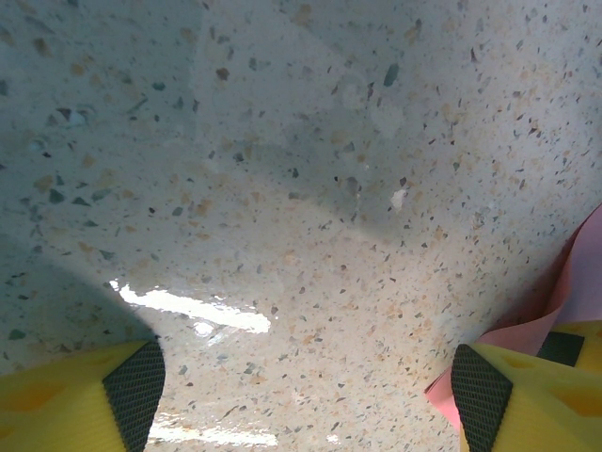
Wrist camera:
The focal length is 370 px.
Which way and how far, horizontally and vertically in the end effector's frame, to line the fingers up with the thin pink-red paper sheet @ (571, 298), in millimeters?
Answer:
131 millimeters to the right, then 41 millimeters down
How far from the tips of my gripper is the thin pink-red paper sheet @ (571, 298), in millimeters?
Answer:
159 millimeters
